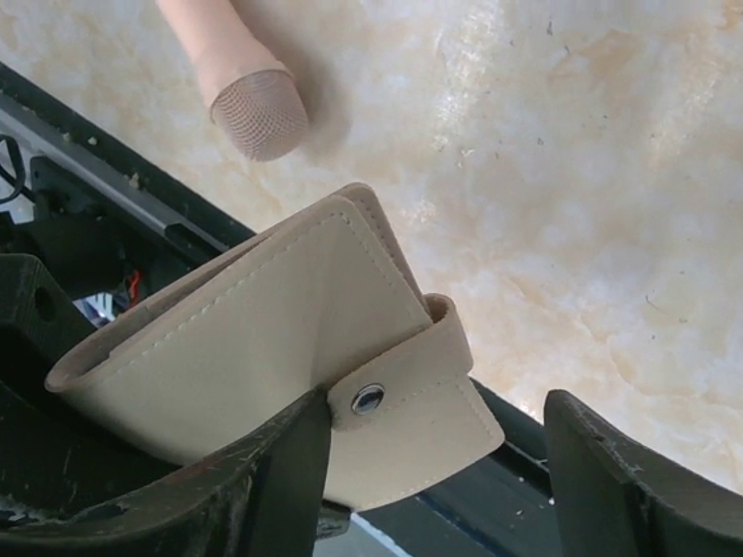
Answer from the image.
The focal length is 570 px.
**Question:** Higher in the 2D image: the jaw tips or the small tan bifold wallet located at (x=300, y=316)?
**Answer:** the small tan bifold wallet located at (x=300, y=316)

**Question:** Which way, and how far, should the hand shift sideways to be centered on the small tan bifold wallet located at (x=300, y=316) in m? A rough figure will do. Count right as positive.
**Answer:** -0.03

